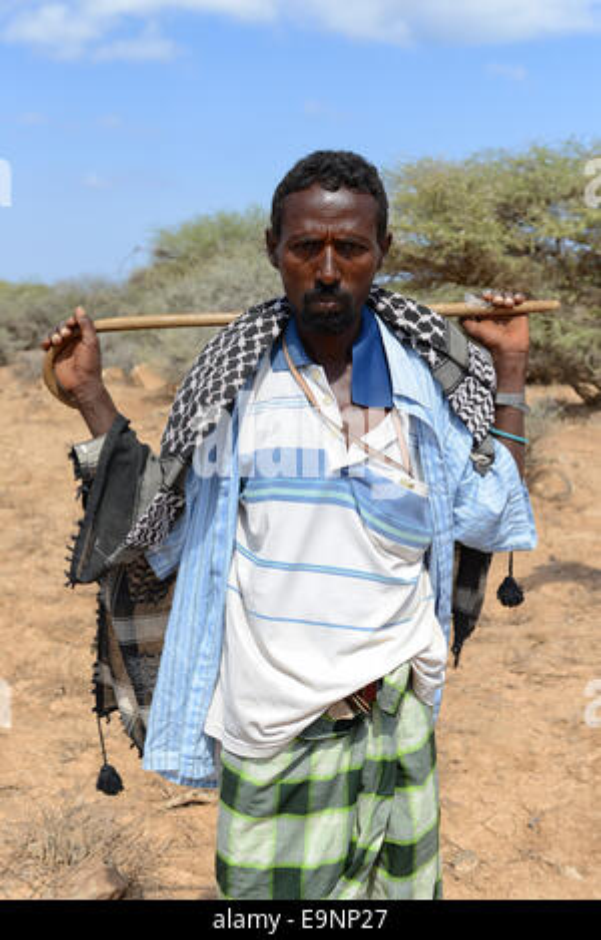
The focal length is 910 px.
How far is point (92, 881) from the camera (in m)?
2.883
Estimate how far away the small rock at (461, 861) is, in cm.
320.5
